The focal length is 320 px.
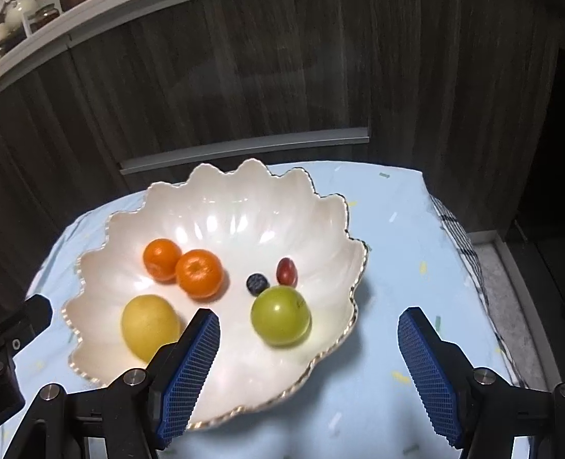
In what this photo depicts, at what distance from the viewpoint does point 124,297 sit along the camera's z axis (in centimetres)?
30.3

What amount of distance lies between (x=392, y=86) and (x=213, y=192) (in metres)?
0.396

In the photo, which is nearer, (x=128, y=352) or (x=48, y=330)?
(x=128, y=352)

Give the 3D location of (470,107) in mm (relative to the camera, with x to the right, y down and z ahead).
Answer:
(374, -248, 529)

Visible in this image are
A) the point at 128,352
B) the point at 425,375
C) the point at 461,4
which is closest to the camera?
the point at 425,375

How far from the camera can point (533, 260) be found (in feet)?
1.929

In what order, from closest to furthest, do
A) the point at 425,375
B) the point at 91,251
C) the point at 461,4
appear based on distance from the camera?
1. the point at 425,375
2. the point at 91,251
3. the point at 461,4

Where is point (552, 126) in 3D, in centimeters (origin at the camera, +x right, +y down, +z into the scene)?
(53.9, -21.1, 44.8)

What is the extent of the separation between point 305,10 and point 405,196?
35.6 cm

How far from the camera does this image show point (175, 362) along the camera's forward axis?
3.30 inches

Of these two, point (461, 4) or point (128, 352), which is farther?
point (461, 4)

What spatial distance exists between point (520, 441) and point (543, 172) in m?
0.605

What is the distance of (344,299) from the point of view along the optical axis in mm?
230

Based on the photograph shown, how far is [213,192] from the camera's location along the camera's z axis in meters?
0.357

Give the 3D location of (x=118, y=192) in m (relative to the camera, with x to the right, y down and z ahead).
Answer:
(-0.425, -0.093, 0.745)

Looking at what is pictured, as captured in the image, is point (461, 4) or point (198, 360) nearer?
point (198, 360)

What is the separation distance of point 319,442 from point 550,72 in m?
0.714

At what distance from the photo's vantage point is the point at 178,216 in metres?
0.355

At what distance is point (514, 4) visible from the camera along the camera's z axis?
13.96 inches

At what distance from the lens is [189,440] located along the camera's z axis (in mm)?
211

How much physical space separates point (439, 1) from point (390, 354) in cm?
54.6

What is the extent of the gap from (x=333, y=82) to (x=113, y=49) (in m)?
0.436

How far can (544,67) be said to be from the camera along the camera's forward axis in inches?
16.35
